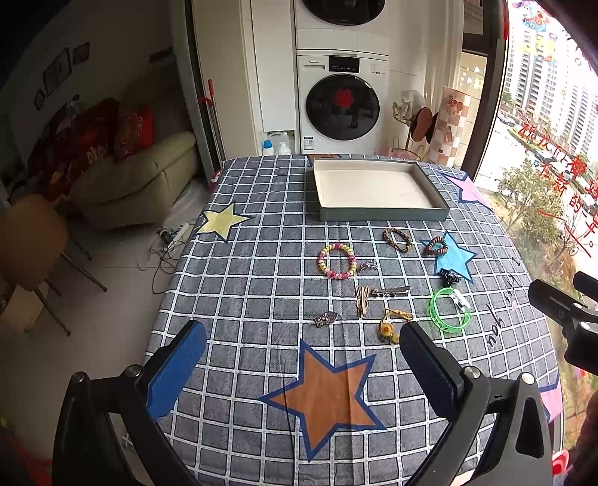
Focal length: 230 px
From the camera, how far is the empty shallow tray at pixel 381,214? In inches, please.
17.2 in
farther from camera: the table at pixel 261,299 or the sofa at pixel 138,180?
the sofa
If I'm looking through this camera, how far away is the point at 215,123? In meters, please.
1.080 m
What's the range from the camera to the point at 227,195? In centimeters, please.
53.1 cm
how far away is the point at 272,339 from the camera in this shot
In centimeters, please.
30.5 cm
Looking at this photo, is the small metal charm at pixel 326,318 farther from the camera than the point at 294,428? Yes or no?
yes
